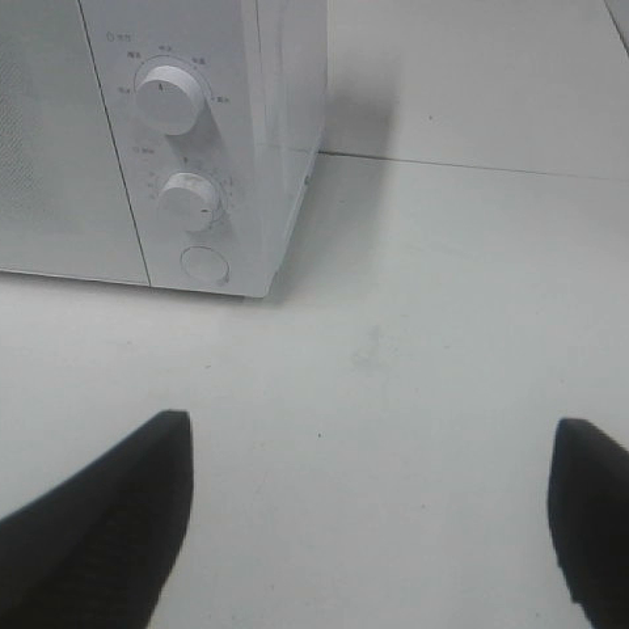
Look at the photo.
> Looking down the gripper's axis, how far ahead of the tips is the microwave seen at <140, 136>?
33.2 centimeters
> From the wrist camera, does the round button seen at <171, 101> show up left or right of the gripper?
Left
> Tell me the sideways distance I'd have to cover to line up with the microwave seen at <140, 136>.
14.6 centimeters left
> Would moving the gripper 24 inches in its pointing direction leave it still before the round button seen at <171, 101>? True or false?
False
